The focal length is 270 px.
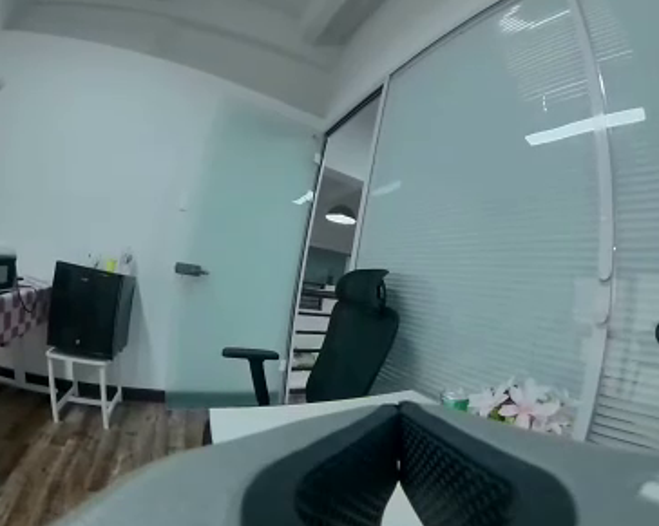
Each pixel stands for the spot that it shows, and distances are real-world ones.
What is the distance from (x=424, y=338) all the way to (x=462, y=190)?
1.808 feet

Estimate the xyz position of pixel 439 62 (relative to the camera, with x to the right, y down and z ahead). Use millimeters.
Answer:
(488, -1011, 1103)

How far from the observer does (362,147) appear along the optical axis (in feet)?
6.256

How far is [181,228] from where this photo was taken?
6.374 ft

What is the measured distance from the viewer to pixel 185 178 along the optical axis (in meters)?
1.943

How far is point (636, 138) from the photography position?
0.356 metres

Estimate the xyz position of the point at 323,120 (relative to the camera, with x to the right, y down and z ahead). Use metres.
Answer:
(-0.098, -1.307, 2.387)

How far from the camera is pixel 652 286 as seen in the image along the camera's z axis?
1.025 ft

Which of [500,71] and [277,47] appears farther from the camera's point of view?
[277,47]

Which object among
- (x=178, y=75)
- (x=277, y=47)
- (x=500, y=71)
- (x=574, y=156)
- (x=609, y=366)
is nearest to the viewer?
(x=609, y=366)

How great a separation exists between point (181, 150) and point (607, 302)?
2.461 m

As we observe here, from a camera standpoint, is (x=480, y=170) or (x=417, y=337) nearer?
(x=480, y=170)

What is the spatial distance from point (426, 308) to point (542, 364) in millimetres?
456

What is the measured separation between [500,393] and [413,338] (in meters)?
0.587

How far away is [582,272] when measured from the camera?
0.462m

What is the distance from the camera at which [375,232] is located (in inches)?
51.33

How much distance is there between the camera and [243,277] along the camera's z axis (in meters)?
2.116

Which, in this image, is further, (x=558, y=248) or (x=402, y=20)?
(x=402, y=20)

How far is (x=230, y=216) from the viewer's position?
207.5 cm

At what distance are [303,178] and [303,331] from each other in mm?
1293

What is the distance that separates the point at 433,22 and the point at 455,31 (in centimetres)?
27.7

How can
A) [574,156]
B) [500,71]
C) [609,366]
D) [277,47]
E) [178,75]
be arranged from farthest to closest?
[277,47] > [178,75] > [500,71] > [574,156] > [609,366]

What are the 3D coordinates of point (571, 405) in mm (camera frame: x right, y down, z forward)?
(408, 257, 320)
